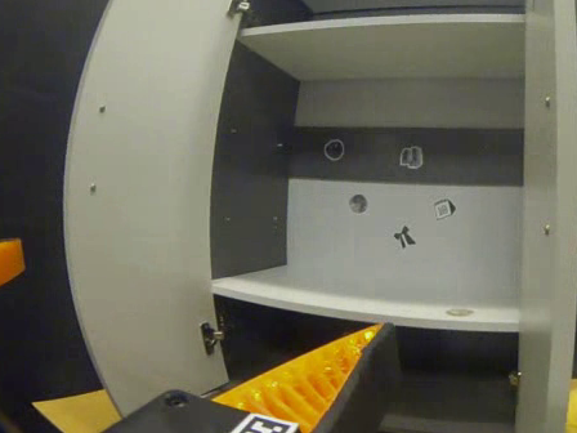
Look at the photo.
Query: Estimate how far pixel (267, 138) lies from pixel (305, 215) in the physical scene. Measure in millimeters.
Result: 195
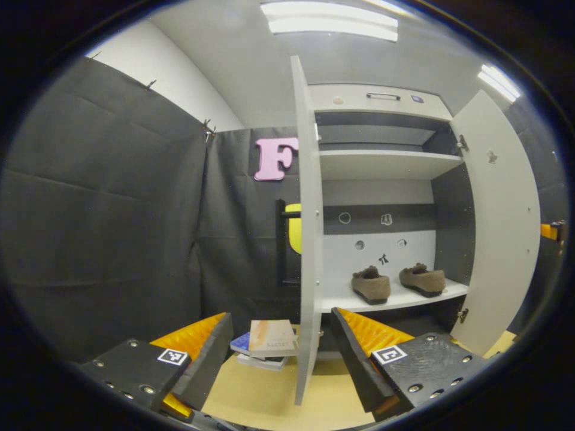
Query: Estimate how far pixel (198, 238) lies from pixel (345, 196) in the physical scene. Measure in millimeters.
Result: 855
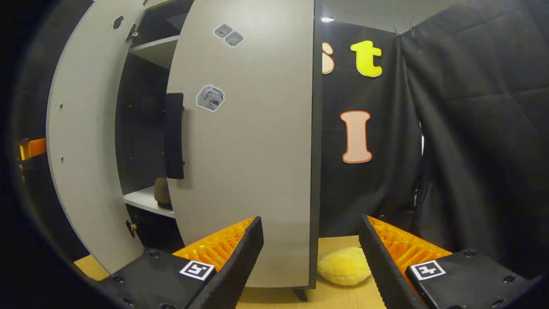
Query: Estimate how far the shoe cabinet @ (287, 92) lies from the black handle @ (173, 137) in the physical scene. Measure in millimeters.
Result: 192
